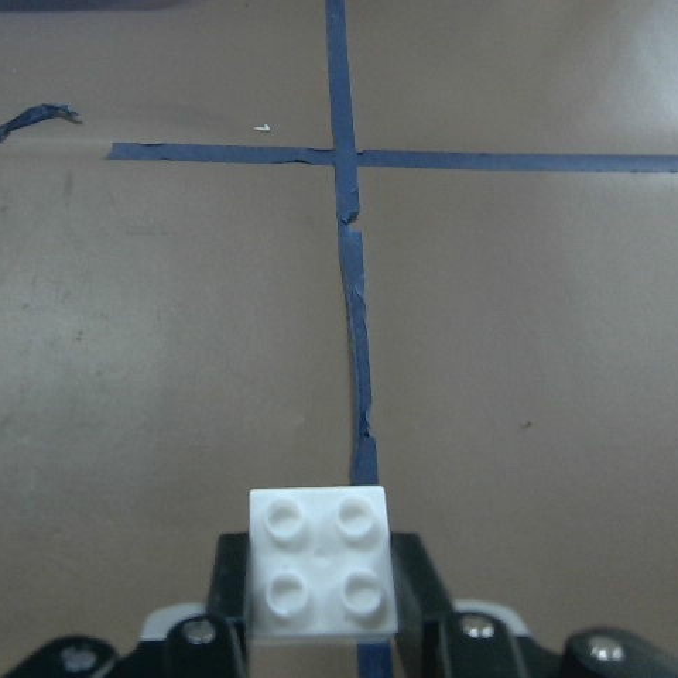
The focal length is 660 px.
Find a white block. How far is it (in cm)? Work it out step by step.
Position in the image: (319, 579)
Edge pixels: (318, 487), (323, 637)
Size in the image = √((323 - 318)² + (637 - 487)²) = 150 px
Actual size ≈ 3.2 cm
Distance from the camera = focal length × actual size / size in the image = 660 × 3.2 / 150 = 14.1 cm
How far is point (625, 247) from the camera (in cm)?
27.2
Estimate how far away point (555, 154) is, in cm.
29.7
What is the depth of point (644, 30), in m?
0.342
